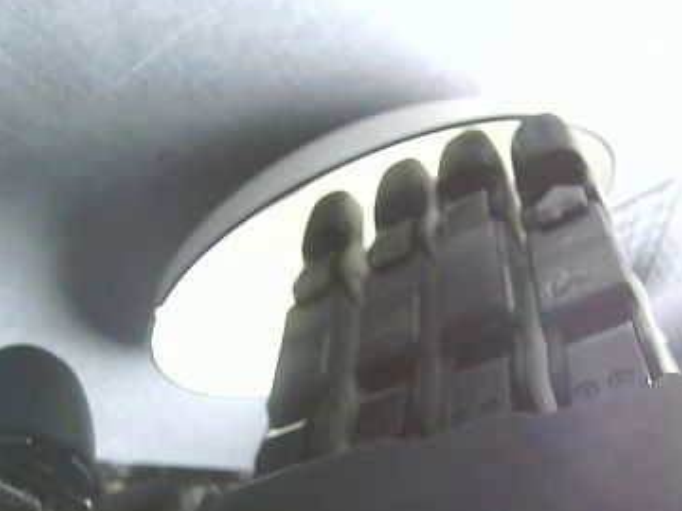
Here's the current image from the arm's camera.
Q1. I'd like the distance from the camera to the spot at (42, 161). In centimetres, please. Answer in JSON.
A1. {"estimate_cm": 16.6}

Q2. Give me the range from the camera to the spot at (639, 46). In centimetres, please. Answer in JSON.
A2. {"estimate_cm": 22.9}

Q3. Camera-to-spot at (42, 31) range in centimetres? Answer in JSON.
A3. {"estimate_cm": 13.7}

